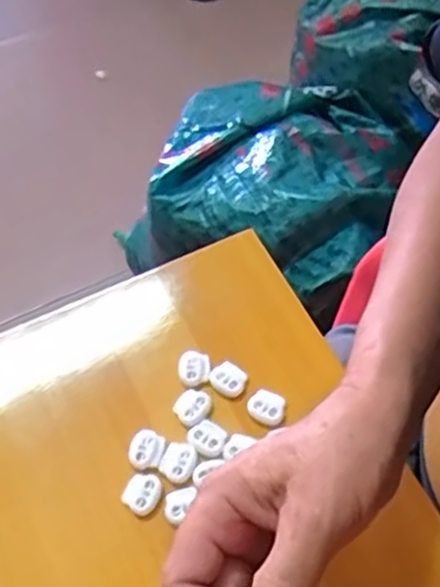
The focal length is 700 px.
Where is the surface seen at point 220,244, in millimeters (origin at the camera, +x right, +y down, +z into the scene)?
(1, -34, 488)

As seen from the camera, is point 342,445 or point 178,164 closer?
point 342,445

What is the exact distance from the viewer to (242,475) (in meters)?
0.308

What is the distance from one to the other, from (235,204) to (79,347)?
0.380 metres

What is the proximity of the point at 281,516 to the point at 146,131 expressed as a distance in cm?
128.2

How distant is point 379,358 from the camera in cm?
33.2

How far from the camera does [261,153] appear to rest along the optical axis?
32.35 inches

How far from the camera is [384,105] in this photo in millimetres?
920

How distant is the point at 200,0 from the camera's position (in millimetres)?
1381

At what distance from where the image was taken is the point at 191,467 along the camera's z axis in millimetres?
401

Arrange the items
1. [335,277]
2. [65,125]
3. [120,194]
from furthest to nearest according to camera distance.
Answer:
[120,194] > [65,125] > [335,277]

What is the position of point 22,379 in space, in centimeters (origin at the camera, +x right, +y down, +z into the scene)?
(-12.6, 5.5, 45.3)

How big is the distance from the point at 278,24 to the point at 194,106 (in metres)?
0.790

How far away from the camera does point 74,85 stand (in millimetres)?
1495

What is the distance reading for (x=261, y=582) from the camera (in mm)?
285

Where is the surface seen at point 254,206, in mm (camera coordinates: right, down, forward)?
(39, -100, 791)

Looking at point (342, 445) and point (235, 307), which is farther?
point (235, 307)

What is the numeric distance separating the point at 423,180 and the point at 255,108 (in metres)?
0.491

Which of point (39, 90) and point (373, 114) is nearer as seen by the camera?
point (373, 114)

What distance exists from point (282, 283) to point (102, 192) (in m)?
1.080

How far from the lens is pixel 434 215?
0.387 metres

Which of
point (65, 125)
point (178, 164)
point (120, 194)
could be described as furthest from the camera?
point (120, 194)

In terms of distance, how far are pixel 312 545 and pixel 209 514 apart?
0.049m
